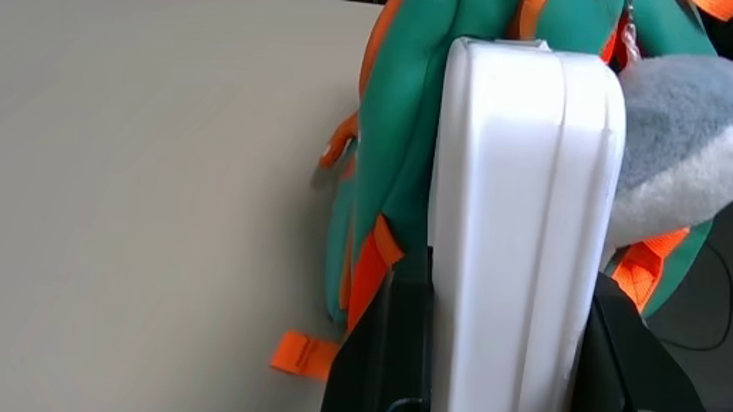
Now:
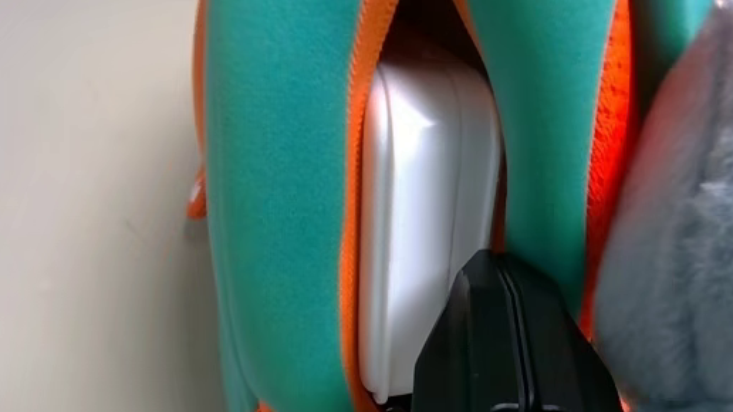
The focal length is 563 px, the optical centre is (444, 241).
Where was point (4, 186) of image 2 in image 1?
[211, 128]
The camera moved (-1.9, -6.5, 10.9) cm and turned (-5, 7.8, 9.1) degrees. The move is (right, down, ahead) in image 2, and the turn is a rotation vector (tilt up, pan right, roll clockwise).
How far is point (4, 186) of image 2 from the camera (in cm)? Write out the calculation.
Same point in image 1: (211, 128)
Lens distortion: small
Without the rotation = (211, 128) rotated by (5, -7.8, -9.1) degrees = (89, 114)
Disparity in x = 89 - 4 = 85 px
Pixels from centre = 89 - 444 = -355 px
Depth = (focal length * move right - pixels from centre * move ahead) / disparity = (563 * (-1.9) - (-355) * 10.9) / 85 = (-1069.7 - (-3869.5)) / 85 = 2799.8 / 85 = 32.9 cm
